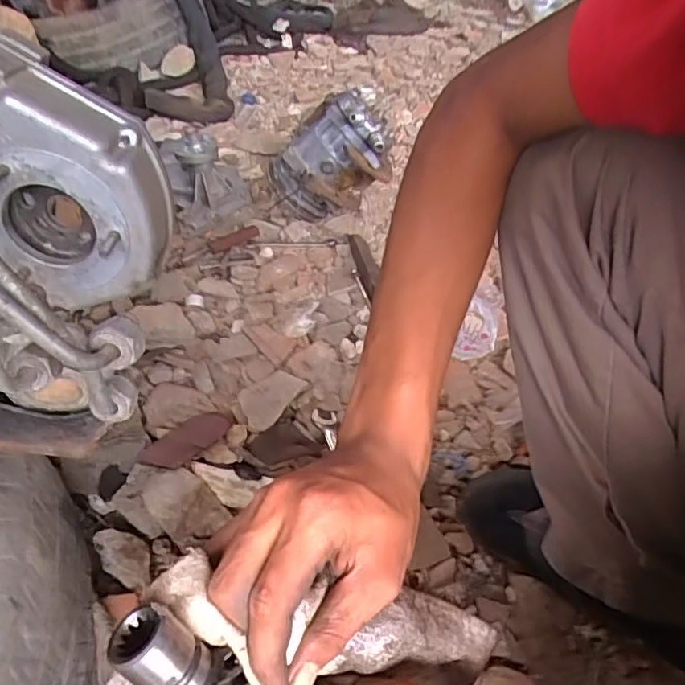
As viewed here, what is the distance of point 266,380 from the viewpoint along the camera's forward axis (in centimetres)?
71.9

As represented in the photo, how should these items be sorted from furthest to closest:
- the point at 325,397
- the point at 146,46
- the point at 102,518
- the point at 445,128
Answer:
the point at 146,46 > the point at 325,397 > the point at 102,518 > the point at 445,128

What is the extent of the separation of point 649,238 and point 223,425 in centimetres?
49.0

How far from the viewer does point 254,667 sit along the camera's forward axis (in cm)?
23.7

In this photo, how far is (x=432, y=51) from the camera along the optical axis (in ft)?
5.245

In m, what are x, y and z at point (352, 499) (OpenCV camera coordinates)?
(0.005, 0.073, 0.258)

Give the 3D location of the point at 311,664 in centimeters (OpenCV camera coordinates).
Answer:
(-1.4, 14.5, 25.0)

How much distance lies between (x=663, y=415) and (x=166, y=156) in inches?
36.63

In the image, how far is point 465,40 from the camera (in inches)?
66.52

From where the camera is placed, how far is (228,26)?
1.451m

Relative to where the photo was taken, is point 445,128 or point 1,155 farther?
point 1,155

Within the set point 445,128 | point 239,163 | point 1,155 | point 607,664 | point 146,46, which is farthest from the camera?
point 146,46

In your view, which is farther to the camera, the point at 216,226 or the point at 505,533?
the point at 216,226

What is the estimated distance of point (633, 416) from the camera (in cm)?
35.9

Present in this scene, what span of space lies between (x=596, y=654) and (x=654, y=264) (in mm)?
404

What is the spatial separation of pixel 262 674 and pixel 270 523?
61 mm

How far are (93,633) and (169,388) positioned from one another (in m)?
0.300

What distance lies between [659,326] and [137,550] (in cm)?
49.0

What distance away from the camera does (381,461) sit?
0.957ft

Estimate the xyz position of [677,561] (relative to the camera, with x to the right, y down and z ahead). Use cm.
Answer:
(25.0, 16.4, 41.5)

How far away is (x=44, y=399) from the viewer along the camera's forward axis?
1.449ft

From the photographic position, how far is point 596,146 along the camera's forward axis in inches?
11.87
